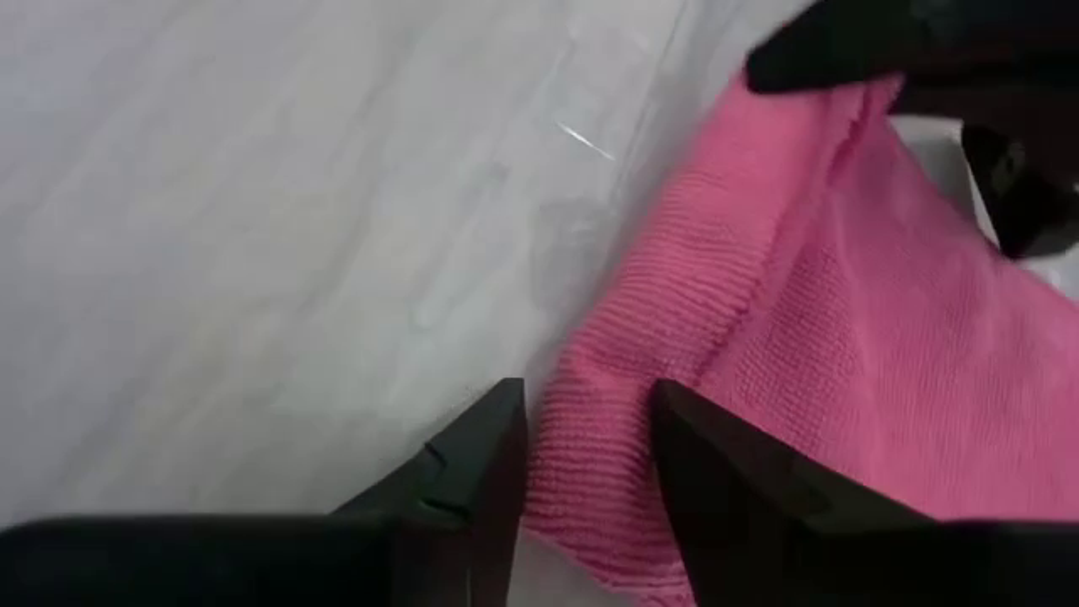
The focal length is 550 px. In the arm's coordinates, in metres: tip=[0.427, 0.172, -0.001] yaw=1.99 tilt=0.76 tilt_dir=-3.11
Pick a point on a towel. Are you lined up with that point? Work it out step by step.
Towel: pixel (815, 295)
Spot straight below the gripper: (595, 397)
Offset right in the image: about 0.057 m
Offset up in the image: about 0.026 m
Image right, in the arm's axes = (cos(yaw), sin(yaw)) = (cos(1.99), sin(1.99)) = (-0.407, 0.913)
Image up, in the arm's axes = (-sin(yaw), cos(yaw)) = (-0.913, -0.407)
Move = offset right * image right + offset up * image up = 0.057 * (-0.407, 0.913) + 0.026 * (-0.913, -0.407) = (-0.047, 0.041) m
Goal = tip + move = (0.427, 0.172) + (-0.047, 0.041) = (0.380, 0.213) m
Length of the move = sqrt((-0.047)^2 + 0.041^2) = 0.062 m
Lined up (within 0.02 m)? 0.062 >= 0.02, so no
